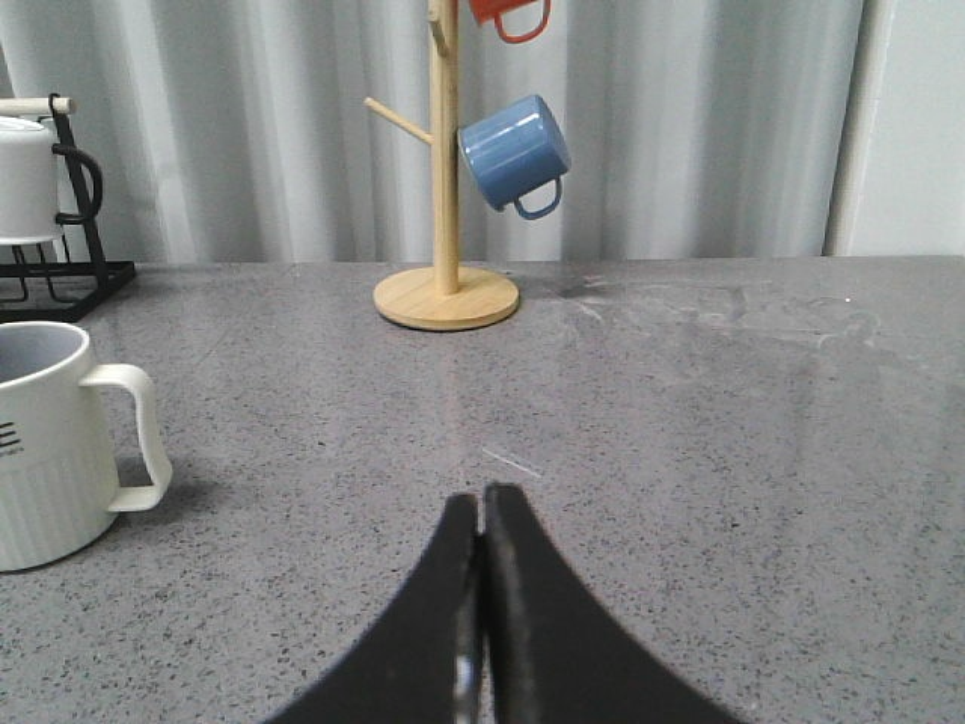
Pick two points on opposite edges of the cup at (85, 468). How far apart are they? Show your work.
Physical span ≈ 10.1 cm
Edge pixels: (85, 334), (85, 545)
Span in pixels = 545 - 334 = 211 px
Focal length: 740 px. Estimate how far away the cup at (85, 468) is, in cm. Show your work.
Depth = focal length · physical span / span in pixels = 740 · 10.1 / 211 = 35.4 cm
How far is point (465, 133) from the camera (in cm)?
57.0
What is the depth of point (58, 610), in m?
0.324
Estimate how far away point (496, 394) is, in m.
0.498
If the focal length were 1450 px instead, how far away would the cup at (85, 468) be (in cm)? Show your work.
Depth = focal length · physical span / span in pixels = 1450 · 10.1 / 211 = 69.4 cm
